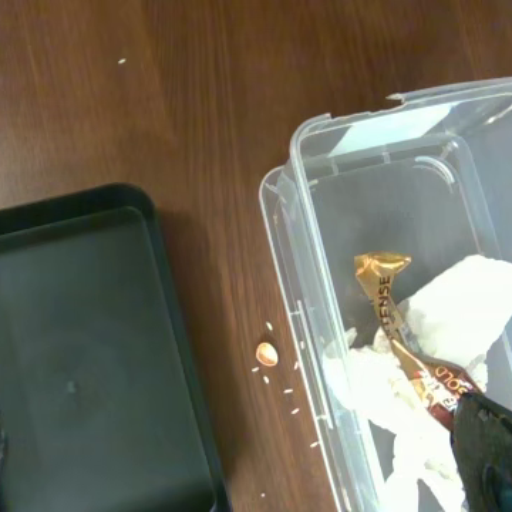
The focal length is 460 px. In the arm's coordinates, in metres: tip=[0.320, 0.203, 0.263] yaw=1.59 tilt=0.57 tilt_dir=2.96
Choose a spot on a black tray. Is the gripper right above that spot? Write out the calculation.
Black tray: pixel (30, 292)
Spot straight below the gripper: (187, 336)
Error right in the picture ≈ -0.120 m
Error up in the picture ≈ 0.031 m
Picture right, in the arm's axes = (cos(yaw), sin(yaw)) = (cos(1.59), sin(1.59)) = (-0.019, 1.000)
Picture up, in the arm's axes = (-sin(yaw), cos(yaw)) = (-1.000, -0.019)
Move = error right · picture right + error up · picture up = -0.120 · (-0.019, 1.000) + 0.031 · (-1.000, -0.019) = (-0.029, -0.121) m
Target = tip + move = (0.320, 0.203) + (-0.029, -0.121) = (0.291, 0.082) m
Length of the move = √((-0.029)² + (-0.121)²) = 0.124 m
Lined up (within 0.02 m)? 0.124 ≥ 0.02, so no
